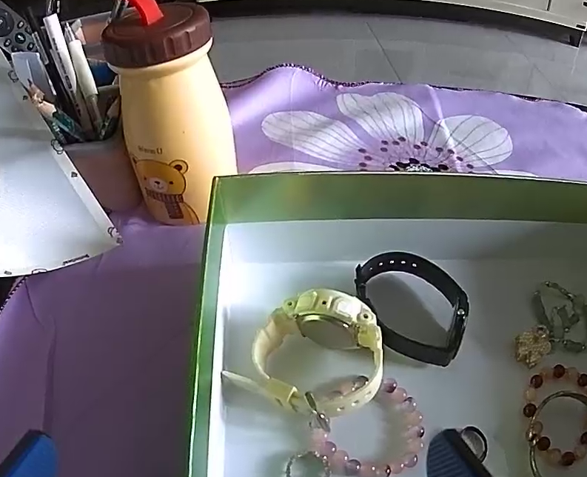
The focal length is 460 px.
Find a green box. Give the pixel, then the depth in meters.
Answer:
(200, 352), 0.167 meters

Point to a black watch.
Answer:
(418, 308)

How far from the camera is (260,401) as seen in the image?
0.223 metres

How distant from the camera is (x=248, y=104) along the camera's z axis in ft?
1.307

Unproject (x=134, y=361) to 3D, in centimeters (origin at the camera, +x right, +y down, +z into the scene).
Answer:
(-8.9, 6.8, 23.7)

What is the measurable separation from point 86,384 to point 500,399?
233 mm

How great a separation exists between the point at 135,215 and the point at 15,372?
0.140 meters

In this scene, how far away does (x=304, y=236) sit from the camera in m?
0.265

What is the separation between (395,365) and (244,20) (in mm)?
1694

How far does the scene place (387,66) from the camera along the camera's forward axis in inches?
54.29

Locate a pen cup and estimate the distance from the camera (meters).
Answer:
[88, 152], 0.273 meters

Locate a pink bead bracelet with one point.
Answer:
(414, 419)

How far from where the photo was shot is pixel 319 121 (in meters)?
0.391

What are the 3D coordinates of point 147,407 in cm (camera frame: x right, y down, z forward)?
(-7.6, 8.8, 21.9)

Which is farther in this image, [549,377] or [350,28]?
[350,28]

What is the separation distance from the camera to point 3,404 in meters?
0.213

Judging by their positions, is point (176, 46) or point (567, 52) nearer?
point (176, 46)

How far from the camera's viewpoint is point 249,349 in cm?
24.2

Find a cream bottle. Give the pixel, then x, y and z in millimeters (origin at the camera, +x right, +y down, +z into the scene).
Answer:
(170, 130), at (-70, -64, 253)

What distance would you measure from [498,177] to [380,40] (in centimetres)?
146.2

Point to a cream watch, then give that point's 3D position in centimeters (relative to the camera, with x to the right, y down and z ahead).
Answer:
(318,345), at (1.4, 5.8, 24.4)

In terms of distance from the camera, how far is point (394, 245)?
0.893ft

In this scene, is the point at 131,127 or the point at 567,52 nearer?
the point at 131,127
